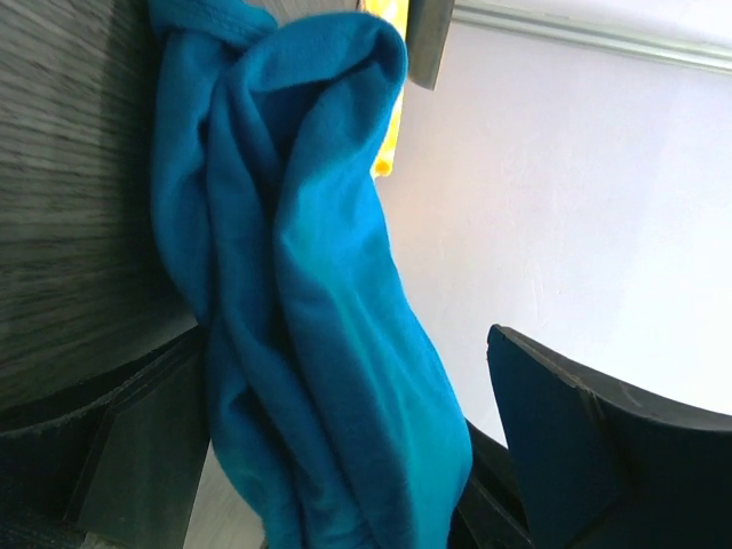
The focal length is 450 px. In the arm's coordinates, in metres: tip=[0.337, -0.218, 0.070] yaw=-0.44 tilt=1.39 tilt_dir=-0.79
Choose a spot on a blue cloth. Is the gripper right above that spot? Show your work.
Blue cloth: at (339, 434)
Spot straight below the gripper: (178, 298)
Gap right in the picture ≈ -0.033 m, after correcting for the viewing angle (in raw pixels, the point is right of the landing spot)
Gap up in the picture ≈ 0.037 m, after correcting for the viewing angle (in raw pixels, the point is below the landing spot)
Picture right, in the arm's axes = (cos(yaw), sin(yaw)) = (cos(-0.44), sin(-0.44)) = (0.905, -0.426)
Picture up, in the arm's axes = (-sin(yaw), cos(yaw)) = (0.426, 0.905)
Move = gap right × picture right + gap up × picture up = -0.033 × (0.905, -0.426) + 0.037 × (0.426, 0.905) = (-0.014, 0.048) m
Goal = tip + move = (0.337, -0.218) + (-0.014, 0.048) = (0.323, -0.170) m
Length of the move = √((-0.014)² + 0.048²) = 0.050 m
Lined up (within 0.02 m)? 0.050 ≥ 0.02, so no
